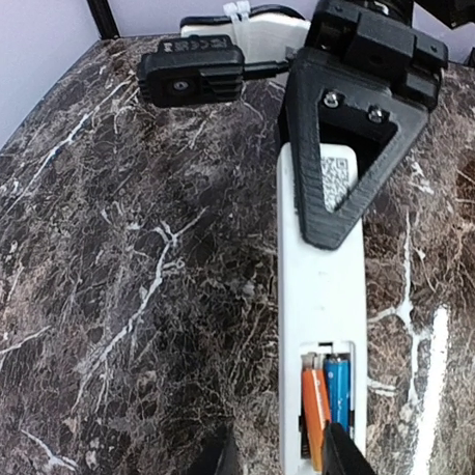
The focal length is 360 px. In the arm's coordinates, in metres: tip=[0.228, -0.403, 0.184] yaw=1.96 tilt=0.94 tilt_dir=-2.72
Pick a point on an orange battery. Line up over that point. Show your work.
Orange battery: at (315, 398)
Going straight down, the gripper lands at: (284, 438)
Gap right in the image ≈ 0.013 m
Gap up in the image ≈ 0.015 m
Image right, in the arm's axes = (cos(yaw), sin(yaw)) = (cos(1.96), sin(1.96)) = (-0.379, 0.925)
Image up, in the arm's axes = (-sin(yaw), cos(yaw)) = (-0.925, -0.379)
Move = gap right × image right + gap up × image up = 0.013 × (-0.379, 0.925) + 0.015 × (-0.925, -0.379) = (-0.019, 0.006) m
Target = tip + move = (0.228, -0.403) + (-0.019, 0.006) = (0.209, -0.397) m
Length of the move = √((-0.019)² + 0.006²) = 0.01992 m
Already lined up (within 0.02 m)? 0.01992 < 0.02, so yes
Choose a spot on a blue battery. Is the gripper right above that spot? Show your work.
Blue battery: at (336, 367)
Going straight down, the gripper lands at: (284, 438)
Gap right in the image ≈ 0.021 m
Gap up in the image ≈ 0.028 m
Image right, in the arm's axes = (cos(yaw), sin(yaw)) = (cos(1.96), sin(1.96)) = (-0.379, 0.925)
Image up, in the arm's axes = (-sin(yaw), cos(yaw)) = (-0.925, -0.379)
Move = gap right × image right + gap up × image up = 0.021 × (-0.379, 0.925) + 0.028 × (-0.925, -0.379) = (-0.034, 0.009) m
Target = tip + move = (0.228, -0.403) + (-0.034, 0.009) = (0.194, -0.394) m
Length of the move = √((-0.034)² + 0.009²) = 0.035 m
Lined up (within 0.02 m)? 0.035 ≥ 0.02, so no
